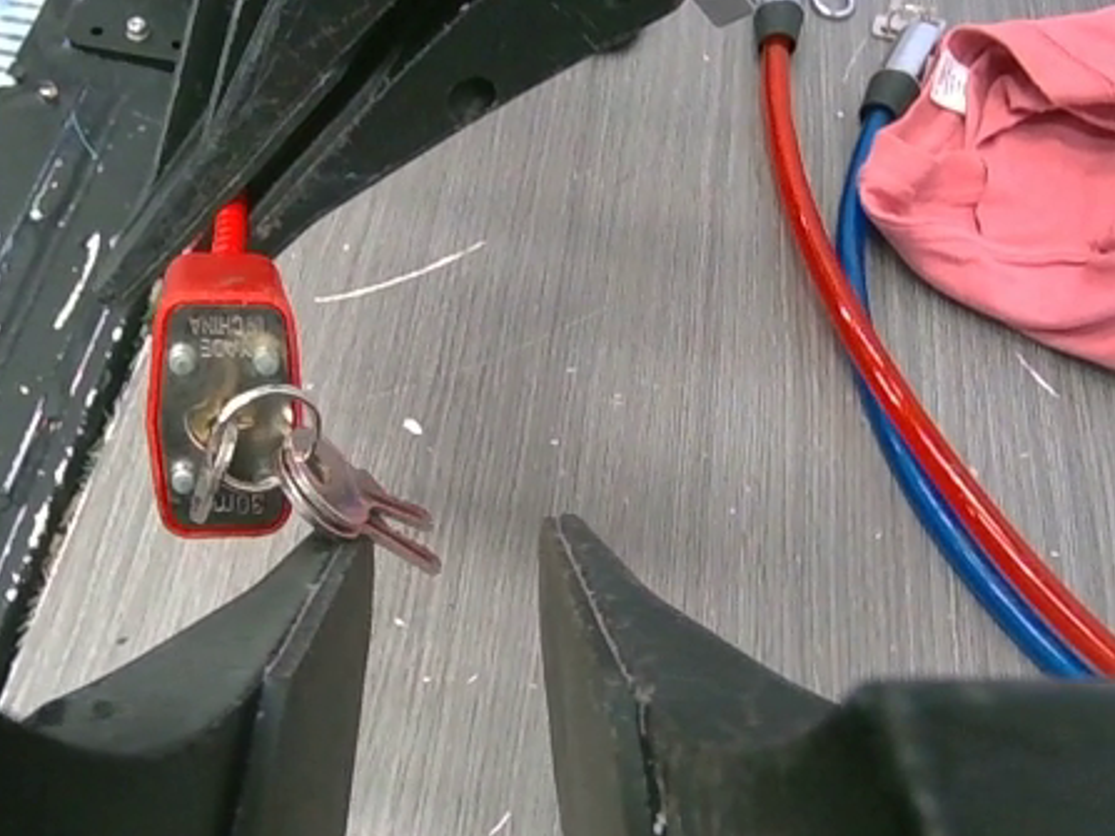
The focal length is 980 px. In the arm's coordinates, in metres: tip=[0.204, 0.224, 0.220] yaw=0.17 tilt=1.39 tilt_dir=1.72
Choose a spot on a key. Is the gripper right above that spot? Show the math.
Key: pixel (340, 497)
Spot straight below the gripper: (396, 770)
Gap right in the picture: about -0.017 m
Gap up in the picture: about -0.002 m
Picture right, in the arm's axes = (cos(yaw), sin(yaw)) = (cos(0.17), sin(0.17)) = (0.986, 0.169)
Picture up, in the arm's axes = (-sin(yaw), cos(yaw)) = (-0.169, 0.986)
Move = gap right * picture right + gap up * picture up = -0.017 * (0.986, 0.169) + (-0.002) * (-0.169, 0.986) = (-0.016, -0.005) m
New position = tip + move = (0.204, 0.224) + (-0.016, -0.005) = (0.188, 0.219) m
Length of the move = sqrt((-0.016)^2 + (-0.005)^2) = 0.017 m
Lined up (within 0.02 m)? 0.017 < 0.02, so yes
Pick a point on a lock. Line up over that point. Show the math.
Lock: pixel (223, 340)
Spot straight below the gripper: (396, 770)
Gap right in the picture: about -0.032 m
Gap up in the picture: about 0.010 m
Picture right, in the arm's axes = (cos(yaw), sin(yaw)) = (cos(0.17), sin(0.17)) = (0.986, 0.169)
Picture up, in the arm's axes = (-sin(yaw), cos(yaw)) = (-0.169, 0.986)
Move = gap right * picture right + gap up * picture up = -0.032 * (0.986, 0.169) + 0.010 * (-0.169, 0.986) = (-0.033, 0.004) m
New position = tip + move = (0.204, 0.224) + (-0.033, 0.004) = (0.171, 0.228) m
Length of the move = sqrt((-0.033)^2 + 0.004^2) = 0.033 m
Lined up before moving (within 0.02 m)? 0.033 >= 0.02, so no
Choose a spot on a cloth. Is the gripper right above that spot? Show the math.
Cloth: pixel (1076, 178)
Spot straight below the gripper: (396, 770)
Gap right in the picture: about 0.312 m
Gap up in the picture: about 0.269 m
Picture right, in the arm's axes = (cos(yaw), sin(yaw)) = (cos(0.17), sin(0.17)) = (0.986, 0.169)
Picture up, in the arm's axes = (-sin(yaw), cos(yaw)) = (-0.169, 0.986)
Move = gap right * picture right + gap up * picture up = 0.312 * (0.986, 0.169) + 0.269 * (-0.169, 0.986) = (0.262, 0.318) m
New position = tip + move = (0.204, 0.224) + (0.262, 0.318) = (0.466, 0.542) m
Length of the move = sqrt(0.262^2 + 0.318^2) = 0.412 m
Lined up (within 0.02 m)? 0.412 >= 0.02, so no
